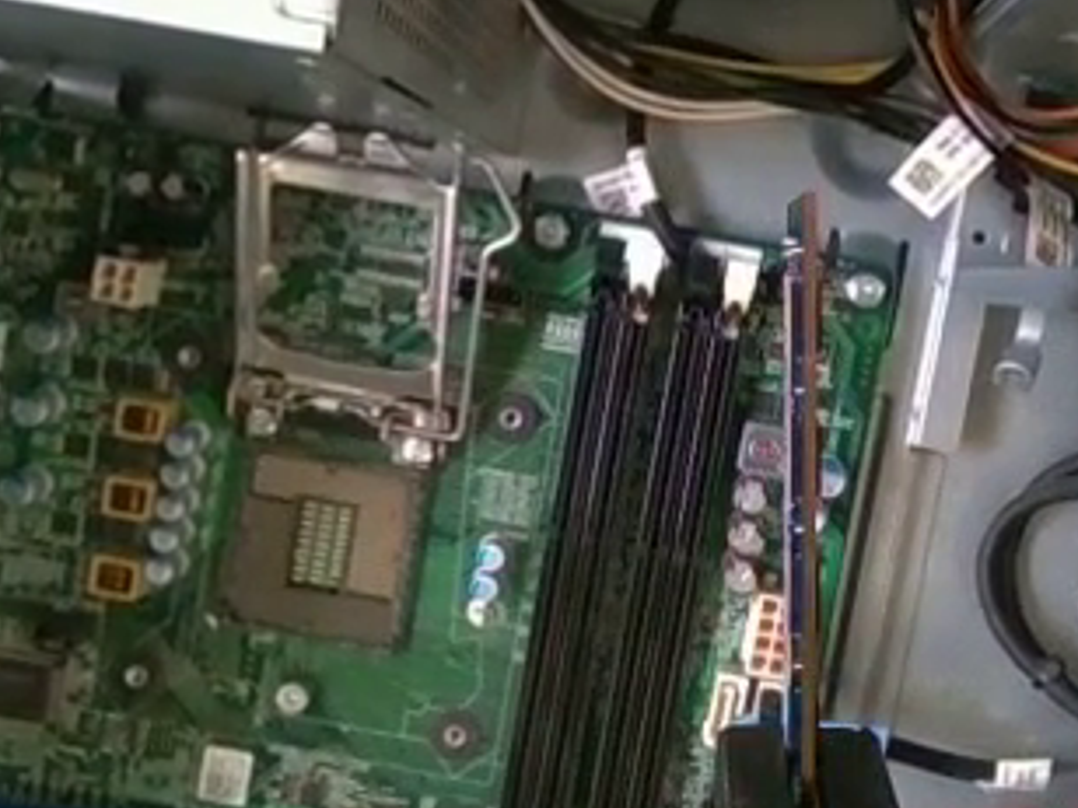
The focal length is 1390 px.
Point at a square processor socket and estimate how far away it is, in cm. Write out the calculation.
Pixel: (327, 529)
Edges: (235, 535), (408, 560)
Apparent size = √((408 − 235)² + (560 − 535)²) = 175 px
Physical size ≈ 4.0 cm
Distance = focal length × physical size ÷ apparent size = 1390 × 4.0 ÷ 175 = 31.8 cm
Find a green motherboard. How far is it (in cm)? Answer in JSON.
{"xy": [187, 617], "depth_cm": 31.7}
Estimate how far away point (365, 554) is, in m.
0.314
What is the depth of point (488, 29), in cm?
26.8
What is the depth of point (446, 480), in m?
0.315
